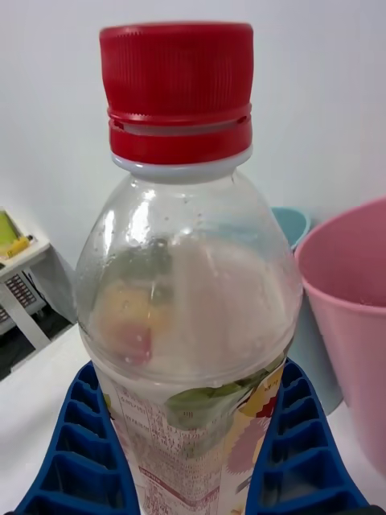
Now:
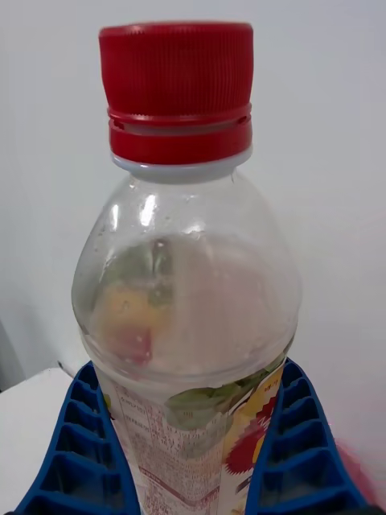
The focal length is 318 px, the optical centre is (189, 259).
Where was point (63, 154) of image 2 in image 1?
[76, 26]
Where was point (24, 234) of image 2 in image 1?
[68, 160]
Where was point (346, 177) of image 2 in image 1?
out of view
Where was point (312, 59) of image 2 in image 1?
out of view
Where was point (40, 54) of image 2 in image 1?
out of view
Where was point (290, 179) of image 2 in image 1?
out of view
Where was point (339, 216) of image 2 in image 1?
out of view
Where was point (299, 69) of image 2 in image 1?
out of view
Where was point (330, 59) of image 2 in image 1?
out of view
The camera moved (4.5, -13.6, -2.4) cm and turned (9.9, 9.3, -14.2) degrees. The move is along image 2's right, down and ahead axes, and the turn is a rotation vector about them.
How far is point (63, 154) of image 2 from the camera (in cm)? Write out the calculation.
In image 1: (76, 26)
Lens distortion: too large to triangulate
Depth by eye ≈ 53.8 cm
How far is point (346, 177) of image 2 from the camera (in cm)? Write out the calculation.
In image 1: out of view, so can't triangulate
Depth by eye ≈ 23.9 cm
